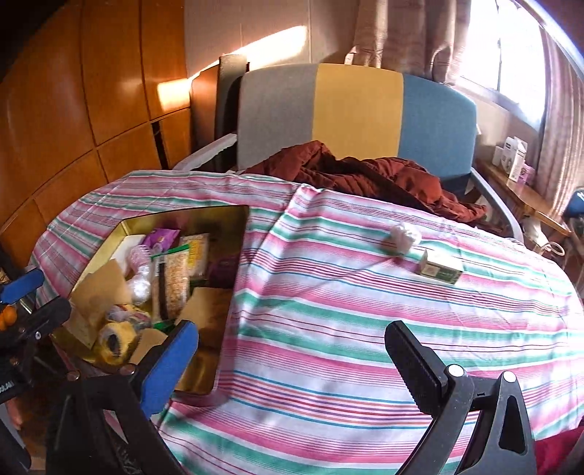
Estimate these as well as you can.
Input: Camera-to-small green carton at pixel 440,270 range?
Output: ~287 mm
Input: Camera-to-point at 422,385 range?
Output: ~67 mm
Input: Camera-to-white wad at pixel 402,236 range?
Output: ~324 mm
Input: Camera-to-desk at pixel 329,346 range?
Output: ~229 mm
